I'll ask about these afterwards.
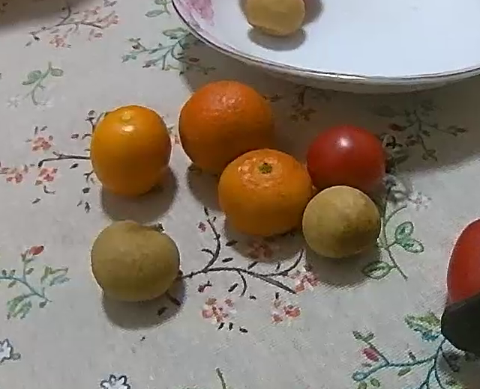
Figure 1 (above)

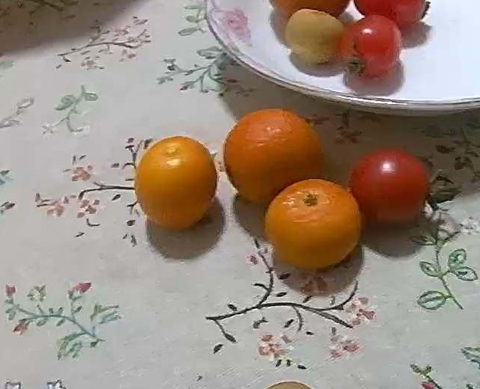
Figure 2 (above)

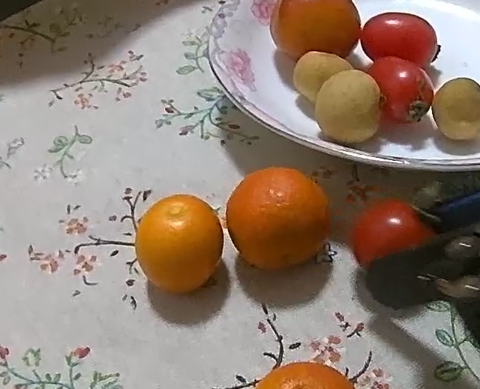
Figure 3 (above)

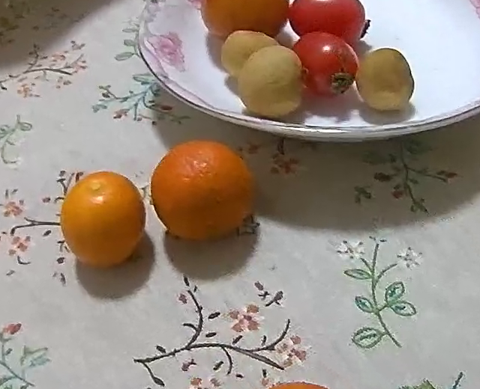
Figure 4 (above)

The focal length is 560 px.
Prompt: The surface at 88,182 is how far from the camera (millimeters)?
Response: 194mm

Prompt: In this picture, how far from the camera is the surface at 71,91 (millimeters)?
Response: 284mm

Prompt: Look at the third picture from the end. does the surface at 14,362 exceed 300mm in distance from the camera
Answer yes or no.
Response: no

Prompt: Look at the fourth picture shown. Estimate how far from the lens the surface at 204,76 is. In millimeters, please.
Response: 254mm

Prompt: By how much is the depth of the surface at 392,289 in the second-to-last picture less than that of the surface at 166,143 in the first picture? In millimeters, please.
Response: 43mm

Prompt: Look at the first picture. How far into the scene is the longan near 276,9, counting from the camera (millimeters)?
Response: 252mm

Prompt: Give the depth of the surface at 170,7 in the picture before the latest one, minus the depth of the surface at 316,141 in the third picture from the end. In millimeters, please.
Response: 137mm

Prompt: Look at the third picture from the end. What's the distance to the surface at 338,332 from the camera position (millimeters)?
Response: 180mm

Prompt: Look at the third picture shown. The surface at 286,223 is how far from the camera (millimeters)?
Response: 184mm

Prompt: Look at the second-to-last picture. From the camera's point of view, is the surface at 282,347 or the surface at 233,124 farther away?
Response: the surface at 233,124

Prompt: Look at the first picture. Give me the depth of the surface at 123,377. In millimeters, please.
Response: 172mm

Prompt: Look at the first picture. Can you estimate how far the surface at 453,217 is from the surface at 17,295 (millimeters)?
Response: 166mm

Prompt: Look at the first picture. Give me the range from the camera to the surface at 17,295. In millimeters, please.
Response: 196mm

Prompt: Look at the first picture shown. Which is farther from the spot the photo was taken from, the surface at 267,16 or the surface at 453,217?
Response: the surface at 267,16

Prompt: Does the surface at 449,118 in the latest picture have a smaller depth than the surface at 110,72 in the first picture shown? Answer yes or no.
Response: yes

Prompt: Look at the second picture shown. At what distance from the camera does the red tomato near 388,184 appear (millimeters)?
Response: 188mm

